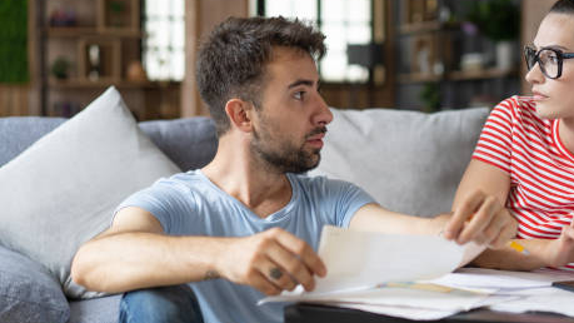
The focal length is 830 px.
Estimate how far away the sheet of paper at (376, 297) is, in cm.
105.8
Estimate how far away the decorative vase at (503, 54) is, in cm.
749.2
